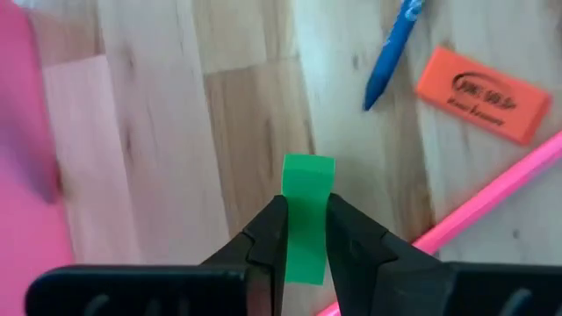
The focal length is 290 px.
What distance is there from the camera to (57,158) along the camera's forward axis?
0.439 feet

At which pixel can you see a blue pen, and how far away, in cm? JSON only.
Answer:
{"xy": [392, 48], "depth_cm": 11.2}

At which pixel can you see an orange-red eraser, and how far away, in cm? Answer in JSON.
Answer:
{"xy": [482, 83], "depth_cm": 10.8}

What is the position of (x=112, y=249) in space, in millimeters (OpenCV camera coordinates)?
(-80, 42, 132)

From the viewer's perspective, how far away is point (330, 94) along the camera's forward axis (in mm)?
119

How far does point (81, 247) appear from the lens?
13.4 cm

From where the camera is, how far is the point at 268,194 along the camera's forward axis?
123 mm

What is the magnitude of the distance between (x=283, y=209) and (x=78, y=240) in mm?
108

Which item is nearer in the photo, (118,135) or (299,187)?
(299,187)

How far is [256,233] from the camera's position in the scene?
74mm

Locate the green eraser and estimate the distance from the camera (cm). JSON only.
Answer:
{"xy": [306, 197], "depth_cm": 9.8}

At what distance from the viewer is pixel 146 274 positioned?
0.034 meters

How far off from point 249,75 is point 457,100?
84 mm

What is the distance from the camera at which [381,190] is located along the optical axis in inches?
4.63

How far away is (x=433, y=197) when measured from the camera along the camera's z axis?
0.378ft

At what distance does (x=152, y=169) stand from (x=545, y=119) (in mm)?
164

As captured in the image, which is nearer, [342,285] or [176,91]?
[342,285]

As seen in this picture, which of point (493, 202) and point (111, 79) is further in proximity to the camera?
point (111, 79)

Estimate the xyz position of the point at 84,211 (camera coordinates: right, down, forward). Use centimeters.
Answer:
(-9.3, 2.4, 13.3)
